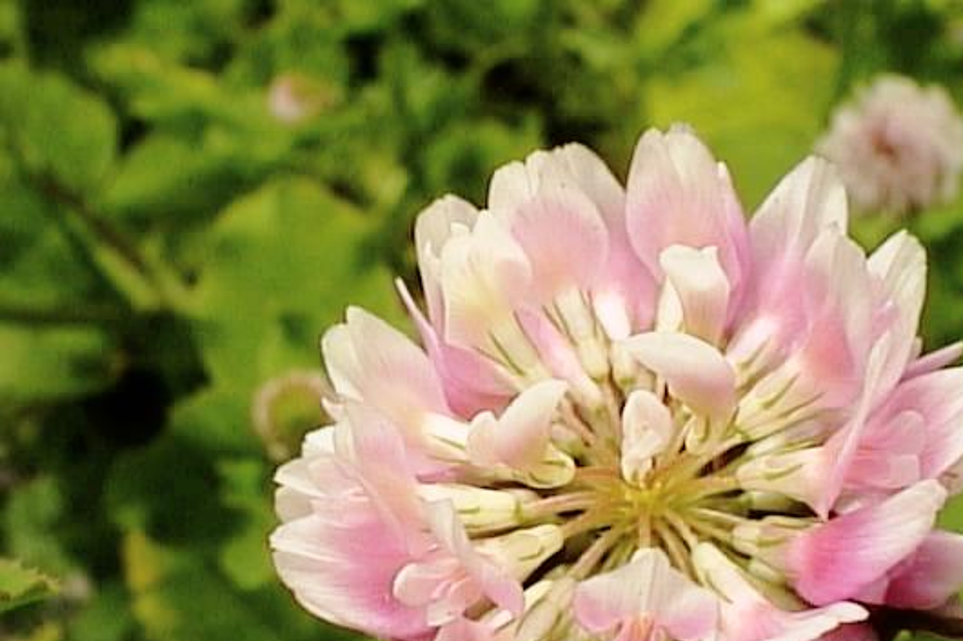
Which one's nearer, the pink and white floret near <642, 487> or the blurred green leaf near <284, 280>?
=> the pink and white floret
How broad is the blurred green leaf near <284, 280> (millimetres)?
=> 11 mm
Depth of the pink petal near <622, 262> from the viewer (millimetres)?
=> 102 mm
